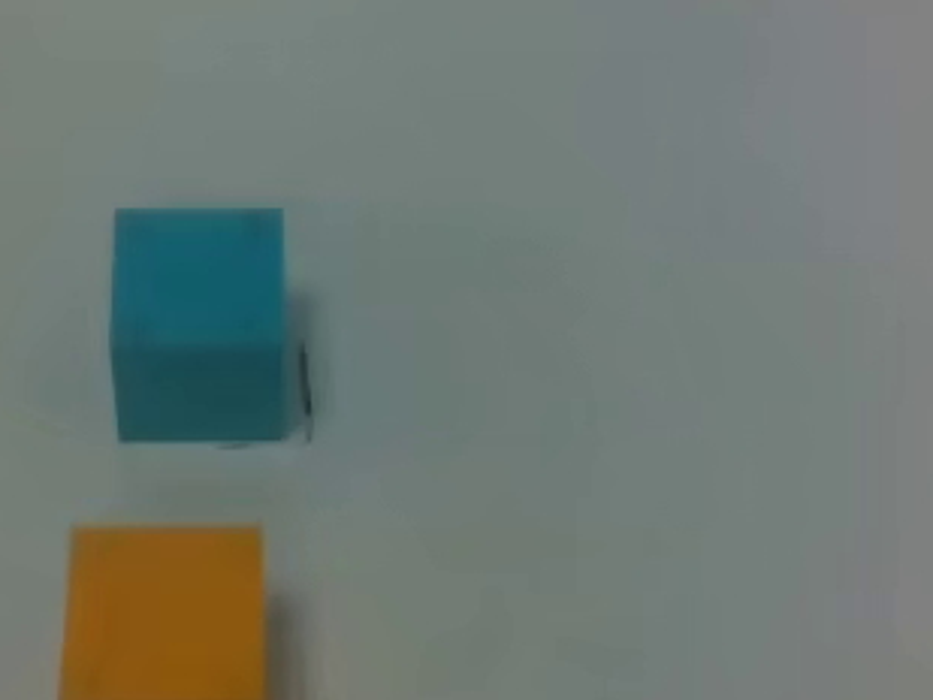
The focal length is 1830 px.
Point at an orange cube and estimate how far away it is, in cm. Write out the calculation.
Location: (161, 653)
Endpoints: (61, 657), (267, 657)
Size in pixels = 267 − 61 = 206 px
Actual size ≈ 4.1 cm
Depth = focal length × actual size ÷ size in pixels = 1830 × 4.1 ÷ 206 = 36.4 cm
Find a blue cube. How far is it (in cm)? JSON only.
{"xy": [200, 324], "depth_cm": 41.6}
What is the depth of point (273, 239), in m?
0.433
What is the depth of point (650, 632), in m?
0.412
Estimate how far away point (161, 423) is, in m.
0.437
